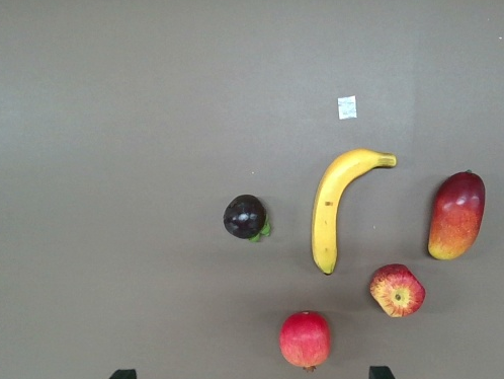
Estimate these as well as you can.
> If the image's left-right axis were reversed, which side of the dark purple fruit at (x=245, y=215) would the red-yellow mango at (x=456, y=215) be on: right or left?
left
> Which way, right or left in the camera's view, would the curved yellow banana at (x=333, y=205) move if kicked on the side turned away from the red-yellow mango at (x=456, y=215)?
right
> Cutting the photo along a vertical line between the curved yellow banana at (x=333, y=205) and the dark purple fruit at (x=245, y=215), which half, left or right, would the curved yellow banana at (x=333, y=205) end up in?
right
